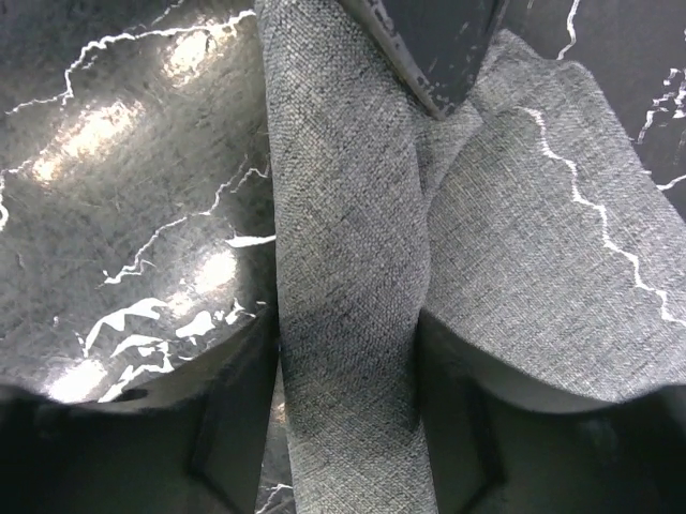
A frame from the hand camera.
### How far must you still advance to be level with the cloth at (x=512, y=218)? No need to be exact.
23mm

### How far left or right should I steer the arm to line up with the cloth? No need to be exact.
59mm to the right

